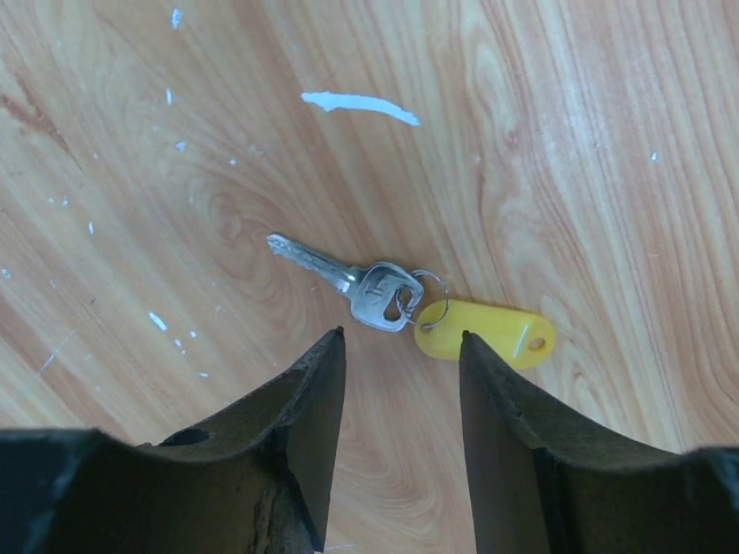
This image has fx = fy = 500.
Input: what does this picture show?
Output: a silver key with a yellow tag lying on a wood-grain surface, with a black two-fingered gripper just below it.
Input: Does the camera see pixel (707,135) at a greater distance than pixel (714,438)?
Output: nope
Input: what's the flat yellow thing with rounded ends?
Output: a plastic key tag
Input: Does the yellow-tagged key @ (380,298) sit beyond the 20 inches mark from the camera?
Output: nope
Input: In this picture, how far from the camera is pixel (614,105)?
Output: 5.3 inches
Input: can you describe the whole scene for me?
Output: a silver key on a thin metal ring with a yellow plastic tag is lying on a light wood-grain surface. the surface has pale specks and a few whitish streaks on it, including a longer curved one above the key. two black gripper fingers reach in from the bottom, close to the key and tag.
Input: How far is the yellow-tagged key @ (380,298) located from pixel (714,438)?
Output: 5.5 inches
